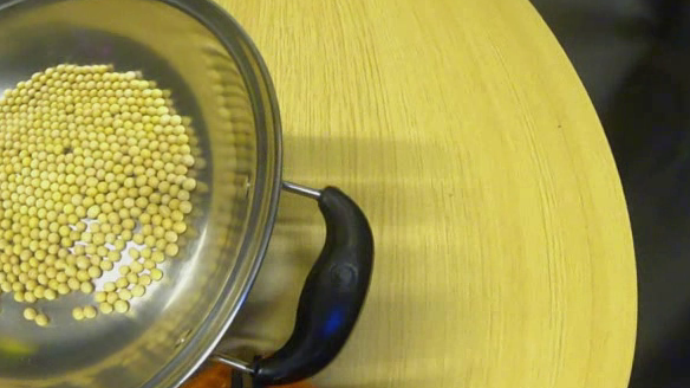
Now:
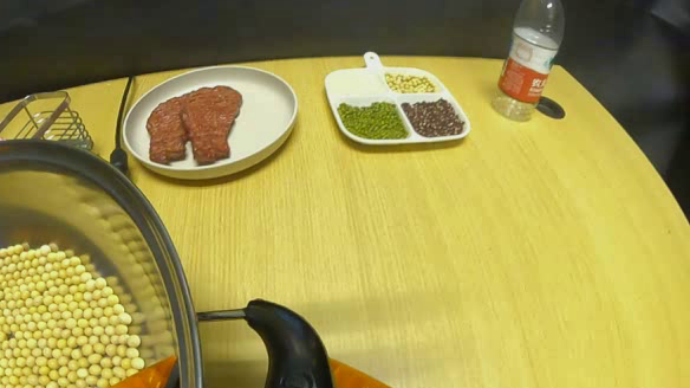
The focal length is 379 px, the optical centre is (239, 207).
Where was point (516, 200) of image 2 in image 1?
[273, 20]
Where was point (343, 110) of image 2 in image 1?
out of view
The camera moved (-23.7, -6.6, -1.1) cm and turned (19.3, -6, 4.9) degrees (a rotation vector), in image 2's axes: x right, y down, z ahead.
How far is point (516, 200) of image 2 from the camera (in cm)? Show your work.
Same point in image 1: (273, 20)
Lens distortion: too large to triangulate
Depth ≈ 31.2 cm
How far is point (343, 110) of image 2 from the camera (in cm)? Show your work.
Same point in image 1: out of view, so can't triangulate
Depth ≈ 42.1 cm
